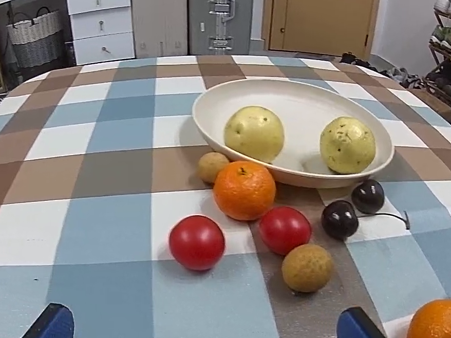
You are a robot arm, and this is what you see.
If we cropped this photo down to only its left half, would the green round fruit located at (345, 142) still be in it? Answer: no
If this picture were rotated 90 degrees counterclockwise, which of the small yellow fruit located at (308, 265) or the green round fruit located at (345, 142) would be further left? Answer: the green round fruit
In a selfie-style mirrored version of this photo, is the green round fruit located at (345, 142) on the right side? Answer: no
